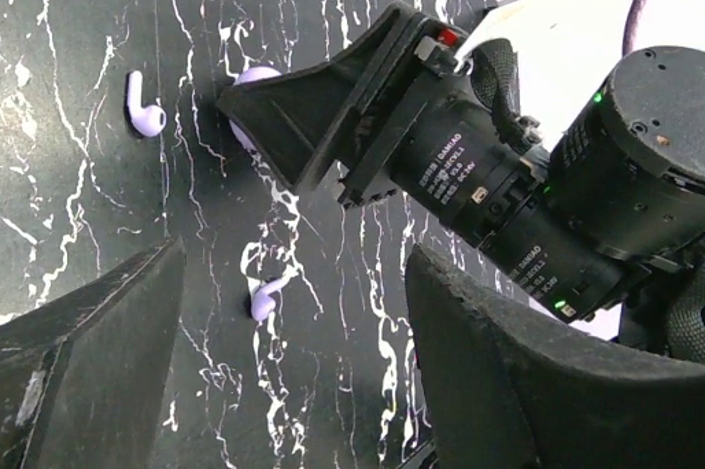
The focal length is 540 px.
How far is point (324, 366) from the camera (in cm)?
38.1
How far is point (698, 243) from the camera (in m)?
0.186
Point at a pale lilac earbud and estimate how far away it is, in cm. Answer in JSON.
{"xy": [261, 301], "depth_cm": 32.3}
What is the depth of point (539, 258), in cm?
22.1
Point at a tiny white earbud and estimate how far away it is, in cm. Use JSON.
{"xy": [148, 118], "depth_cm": 26.3}
